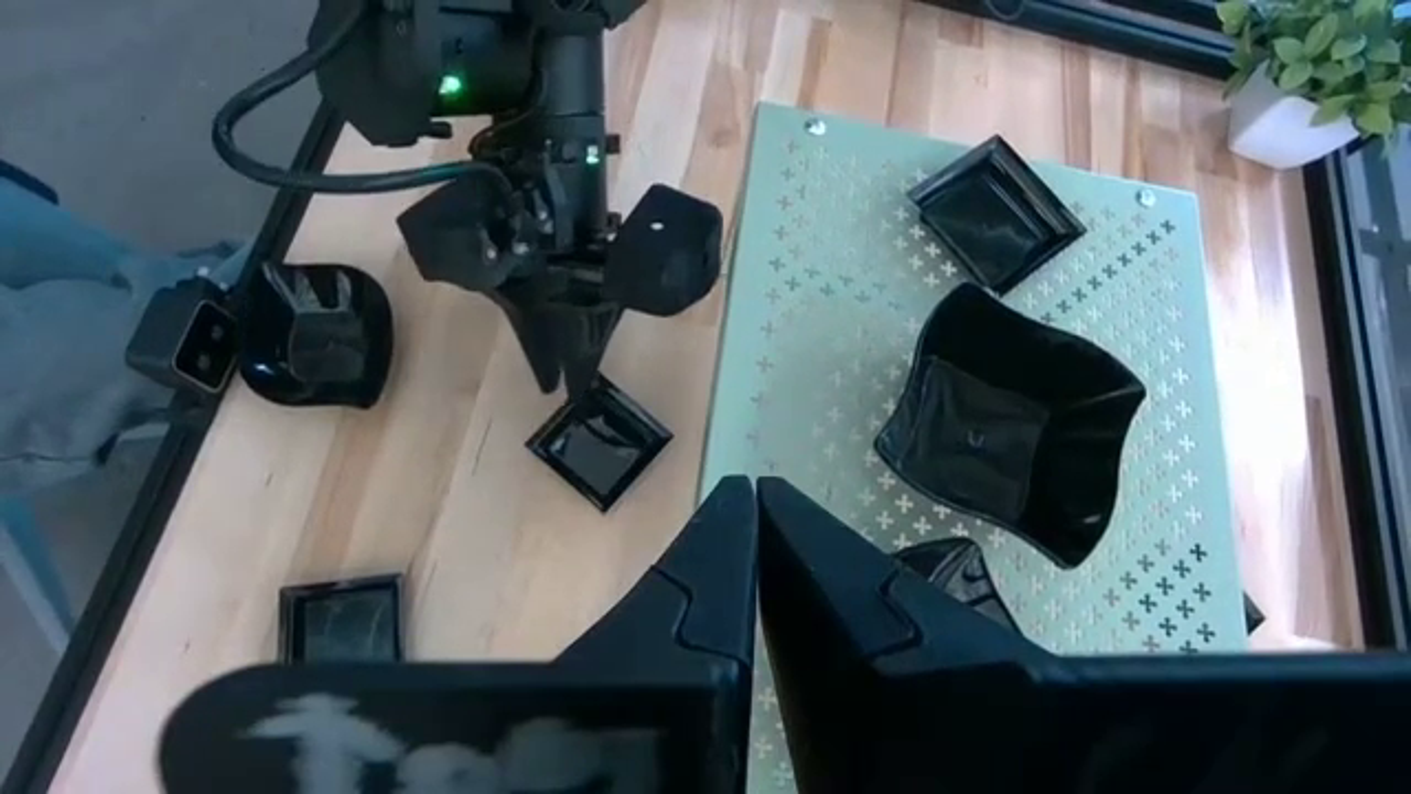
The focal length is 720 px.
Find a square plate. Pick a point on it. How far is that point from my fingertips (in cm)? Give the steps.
Where the fingertips would meet: at (772, 519), depth ≈ 10.9 cm
Square plate: at (997, 210), depth ≈ 32.6 cm
Ahead = object depth − fingertip depth = 32.6 − 10.9 = 21.7 cm
Right of the fingertips ≈ 12.4 cm
Down from the fingertips ≈ -10.3 cm
Distance = √(ahead² + right² + down²) = √(21.7² + 12.4² + (-10.3)²) = 27.0 cm
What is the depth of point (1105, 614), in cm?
28.5
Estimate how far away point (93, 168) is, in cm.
125.7
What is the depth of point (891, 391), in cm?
30.5
